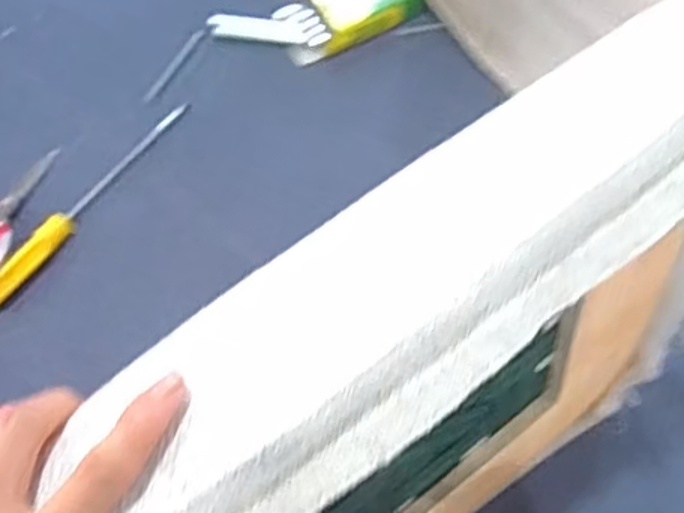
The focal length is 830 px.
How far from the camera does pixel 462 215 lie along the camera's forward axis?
0.393 m

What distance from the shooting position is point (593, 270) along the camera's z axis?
417 millimetres

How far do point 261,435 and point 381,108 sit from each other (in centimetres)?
66.3

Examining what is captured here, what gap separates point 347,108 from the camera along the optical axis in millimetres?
964

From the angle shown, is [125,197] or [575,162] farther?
[125,197]

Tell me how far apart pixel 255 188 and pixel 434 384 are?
60.1cm

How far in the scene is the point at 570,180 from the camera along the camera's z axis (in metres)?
0.397

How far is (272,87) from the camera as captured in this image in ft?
3.137

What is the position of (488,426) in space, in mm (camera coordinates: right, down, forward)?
(114, 132, 629)

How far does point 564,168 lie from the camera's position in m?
0.402

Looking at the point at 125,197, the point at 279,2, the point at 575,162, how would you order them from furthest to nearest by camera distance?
the point at 279,2
the point at 125,197
the point at 575,162

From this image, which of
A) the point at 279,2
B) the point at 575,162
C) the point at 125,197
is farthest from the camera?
the point at 279,2

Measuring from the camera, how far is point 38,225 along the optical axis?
87.8 centimetres

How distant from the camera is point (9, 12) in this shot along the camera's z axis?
100.9 centimetres

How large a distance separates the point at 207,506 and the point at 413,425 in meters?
0.100

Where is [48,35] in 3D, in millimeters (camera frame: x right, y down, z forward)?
(-321, -241, 991)

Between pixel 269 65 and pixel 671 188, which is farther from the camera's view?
pixel 269 65

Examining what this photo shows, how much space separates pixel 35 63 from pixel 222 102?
21.1cm

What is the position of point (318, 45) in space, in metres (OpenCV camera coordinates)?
(-0.022, -0.231, 0.958)

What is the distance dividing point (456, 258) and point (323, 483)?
4.69 inches

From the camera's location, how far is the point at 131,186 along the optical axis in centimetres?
91.1

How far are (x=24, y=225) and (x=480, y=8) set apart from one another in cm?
52.0
